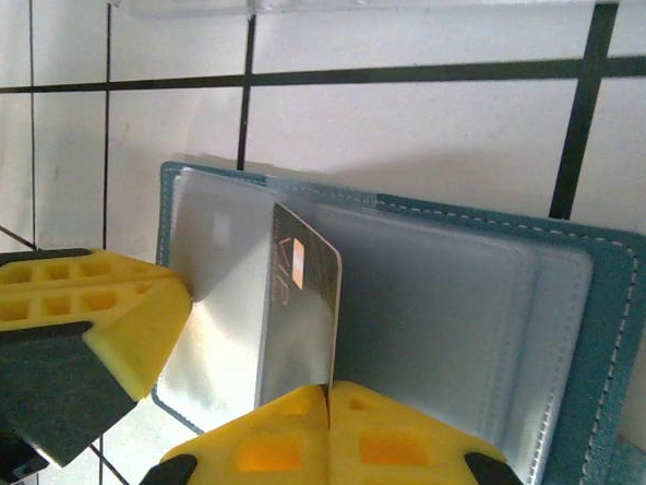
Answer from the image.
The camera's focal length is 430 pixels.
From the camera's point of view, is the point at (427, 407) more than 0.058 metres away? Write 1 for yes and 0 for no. 1
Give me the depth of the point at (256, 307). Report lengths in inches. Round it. ~5 inches
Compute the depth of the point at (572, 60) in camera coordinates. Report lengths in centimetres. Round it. ~9 centimetres
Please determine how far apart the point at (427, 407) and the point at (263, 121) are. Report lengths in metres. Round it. ~0.10 metres
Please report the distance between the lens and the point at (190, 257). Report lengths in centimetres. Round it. ~16 centimetres
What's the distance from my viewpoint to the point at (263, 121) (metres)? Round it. ~0.14 metres
